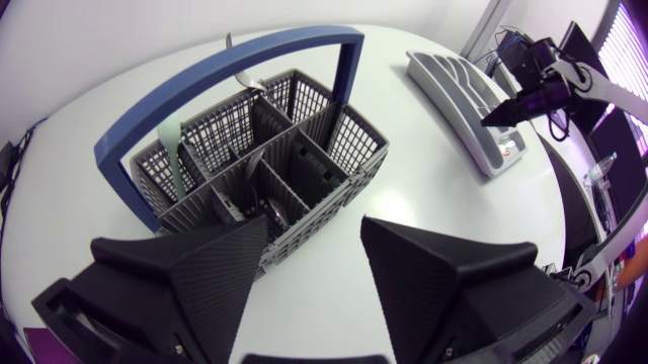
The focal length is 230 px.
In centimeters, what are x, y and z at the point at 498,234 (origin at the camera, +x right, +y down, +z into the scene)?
(35.2, 13.2, 31.9)

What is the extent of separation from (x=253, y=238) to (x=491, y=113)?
0.458 meters

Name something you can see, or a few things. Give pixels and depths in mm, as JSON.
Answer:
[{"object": "blue handle", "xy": [228, 66], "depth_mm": 105}, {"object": "pale green utensil", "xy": [174, 153], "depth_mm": 200}]

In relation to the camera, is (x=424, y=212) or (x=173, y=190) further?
(x=424, y=212)

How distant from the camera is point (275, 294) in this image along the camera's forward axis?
0.236 metres

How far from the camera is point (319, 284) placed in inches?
9.85

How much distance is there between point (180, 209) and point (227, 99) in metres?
0.123

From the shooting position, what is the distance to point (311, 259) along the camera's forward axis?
26.6 cm

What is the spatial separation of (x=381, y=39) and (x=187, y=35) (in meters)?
0.553

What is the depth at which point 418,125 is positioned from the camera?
0.424 meters

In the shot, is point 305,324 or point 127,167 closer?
point 305,324

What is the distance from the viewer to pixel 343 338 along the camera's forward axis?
0.709 feet

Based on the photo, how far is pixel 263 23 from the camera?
53.1 cm

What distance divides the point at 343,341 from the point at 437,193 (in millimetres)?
272

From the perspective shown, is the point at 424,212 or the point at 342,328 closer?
the point at 342,328

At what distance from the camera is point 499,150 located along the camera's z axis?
389 millimetres

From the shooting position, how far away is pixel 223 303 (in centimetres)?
6.2

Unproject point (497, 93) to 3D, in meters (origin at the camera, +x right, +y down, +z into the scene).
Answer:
(0.686, -0.268, 0.626)
